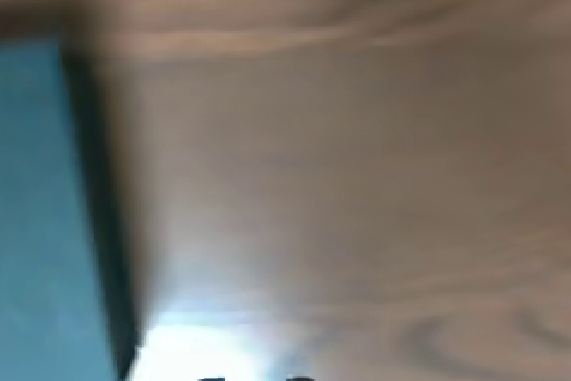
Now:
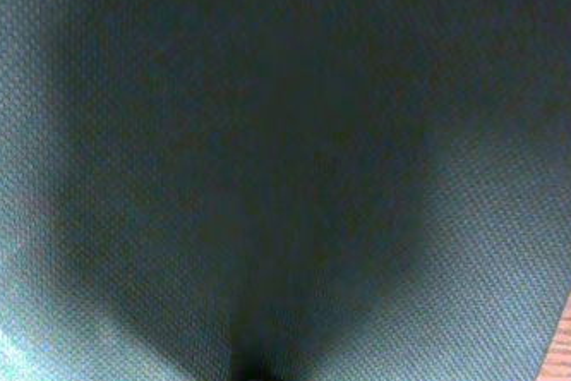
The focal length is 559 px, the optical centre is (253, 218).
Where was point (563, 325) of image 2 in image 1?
[245, 246]
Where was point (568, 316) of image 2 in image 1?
[245, 241]
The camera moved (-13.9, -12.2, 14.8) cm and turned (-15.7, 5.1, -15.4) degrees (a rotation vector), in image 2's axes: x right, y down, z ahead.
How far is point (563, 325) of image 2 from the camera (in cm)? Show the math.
In image 1: (245, 246)
Lens distortion: small
Corrected for the turn = (245, 246) rotated by (15.7, -5.1, 15.4) degrees = (208, 82)
Parallax in x = 208 - 563 = -355 px
Pixels from centre = 208 - 253 = -45 px
Depth = (focal length · move right - pixels from centre · move ahead) / parallax = (559 · (-13.9) - (-45) · 14.8) / (-355) = (-7770.1 - (-666)) / (-355) = -7104.1 / (-355) = 20.0 cm
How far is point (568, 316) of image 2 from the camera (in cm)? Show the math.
In image 1: (245, 241)
Lens distortion: small
Corrected for the turn = (245, 241) rotated by (15.7, -5.1, 15.4) degrees = (209, 77)
Parallax in x = 209 - 568 = -359 px
Pixels from centre = 209 - 253 = -44 px
Depth = (focal length · move right - pixels from centre · move ahead) / parallax = (559 · (-13.9) - (-44) · 14.8) / (-359) = (-7770.1 - (-651.2)) / (-359) = -7118.9 / (-359) = 19.8 cm
